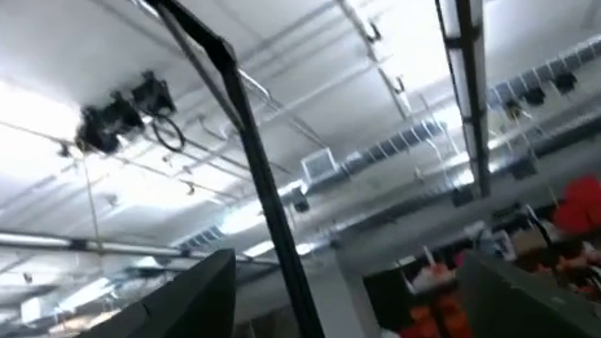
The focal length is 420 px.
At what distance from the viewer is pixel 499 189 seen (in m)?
4.399

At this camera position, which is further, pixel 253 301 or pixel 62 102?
pixel 253 301

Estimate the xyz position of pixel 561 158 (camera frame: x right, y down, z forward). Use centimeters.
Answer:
(275.2, -10.8, 433.7)

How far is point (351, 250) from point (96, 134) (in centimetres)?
299.7

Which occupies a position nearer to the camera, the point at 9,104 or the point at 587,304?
the point at 587,304

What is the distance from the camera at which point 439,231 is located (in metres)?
4.429

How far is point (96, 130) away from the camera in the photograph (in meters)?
2.464

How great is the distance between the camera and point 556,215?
6.906ft

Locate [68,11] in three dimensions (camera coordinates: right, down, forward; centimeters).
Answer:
(-101.7, -68.9, 189.1)

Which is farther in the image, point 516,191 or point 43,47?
point 516,191

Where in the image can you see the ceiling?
(352, 227)

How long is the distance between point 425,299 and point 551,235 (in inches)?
32.40

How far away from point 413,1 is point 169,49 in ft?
4.480

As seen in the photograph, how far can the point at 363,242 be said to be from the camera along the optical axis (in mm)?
4624

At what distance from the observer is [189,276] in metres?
0.086

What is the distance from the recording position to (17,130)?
2347 millimetres

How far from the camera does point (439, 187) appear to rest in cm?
445.2

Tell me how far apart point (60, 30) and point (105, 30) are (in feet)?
0.618
